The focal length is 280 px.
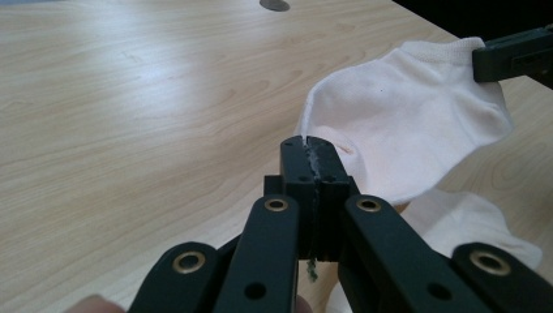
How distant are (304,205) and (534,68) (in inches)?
7.74

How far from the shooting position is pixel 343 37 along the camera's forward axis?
412mm

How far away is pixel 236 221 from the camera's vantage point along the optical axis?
201 mm

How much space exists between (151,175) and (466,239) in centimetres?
24.6

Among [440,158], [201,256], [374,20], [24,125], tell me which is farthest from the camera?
[374,20]

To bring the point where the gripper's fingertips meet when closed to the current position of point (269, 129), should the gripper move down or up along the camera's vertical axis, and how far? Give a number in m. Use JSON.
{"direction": "up", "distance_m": 0.033}

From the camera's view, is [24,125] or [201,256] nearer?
[201,256]

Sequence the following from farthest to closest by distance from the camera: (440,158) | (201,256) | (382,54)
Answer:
(382,54) > (440,158) > (201,256)

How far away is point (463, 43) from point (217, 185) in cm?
20.0

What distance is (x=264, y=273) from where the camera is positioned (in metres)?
0.05

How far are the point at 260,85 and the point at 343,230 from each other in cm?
25.1

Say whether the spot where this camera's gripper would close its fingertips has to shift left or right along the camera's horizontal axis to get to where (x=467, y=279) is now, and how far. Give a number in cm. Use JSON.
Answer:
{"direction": "right", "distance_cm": 2.8}

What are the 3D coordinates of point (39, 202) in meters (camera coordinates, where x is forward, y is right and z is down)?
(0.186, -0.157, 0.031)

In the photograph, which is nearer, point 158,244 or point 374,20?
point 158,244

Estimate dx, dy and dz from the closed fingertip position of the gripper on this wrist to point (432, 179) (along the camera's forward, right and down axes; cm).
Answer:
(3.0, 7.0, 0.4)

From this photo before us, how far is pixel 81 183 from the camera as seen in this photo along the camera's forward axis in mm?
200

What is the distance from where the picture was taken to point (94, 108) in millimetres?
246

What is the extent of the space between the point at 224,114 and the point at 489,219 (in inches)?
9.76

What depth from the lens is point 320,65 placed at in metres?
0.35

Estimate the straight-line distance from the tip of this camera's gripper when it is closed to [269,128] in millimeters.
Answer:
157

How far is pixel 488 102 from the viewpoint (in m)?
0.18

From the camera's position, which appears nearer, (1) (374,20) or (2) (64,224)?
(2) (64,224)

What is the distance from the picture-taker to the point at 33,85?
0.25 meters

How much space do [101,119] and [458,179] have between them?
32.6cm

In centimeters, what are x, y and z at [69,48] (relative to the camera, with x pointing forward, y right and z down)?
(29.3, -21.6, -11.3)

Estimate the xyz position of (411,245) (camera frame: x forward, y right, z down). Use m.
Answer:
(0.060, 0.029, 0.019)

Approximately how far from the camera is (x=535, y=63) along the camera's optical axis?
0.18 m
